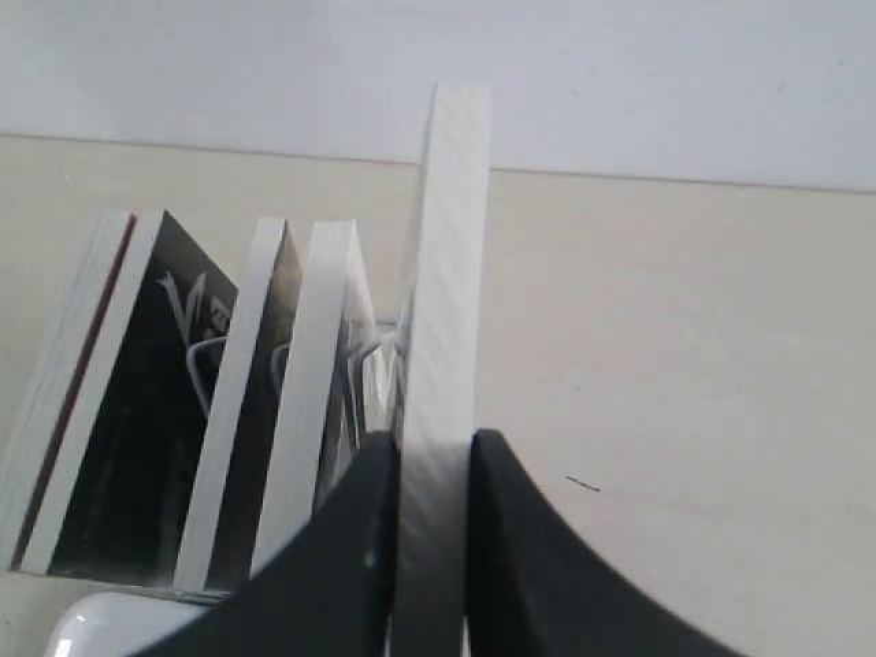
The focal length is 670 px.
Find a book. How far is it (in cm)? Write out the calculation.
Location: (111, 512)
Edges: (92, 578), (190, 236)
Span in the image = sqrt((190 - 92)^2 + (578 - 236)^2) = 356 px
Real span: about 14.4 cm
Depth = focal length * real span / span in the image = 670 * 14.4 / 356 = 27.1 cm
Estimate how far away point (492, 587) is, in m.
0.086
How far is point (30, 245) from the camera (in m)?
0.543
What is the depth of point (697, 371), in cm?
45.4
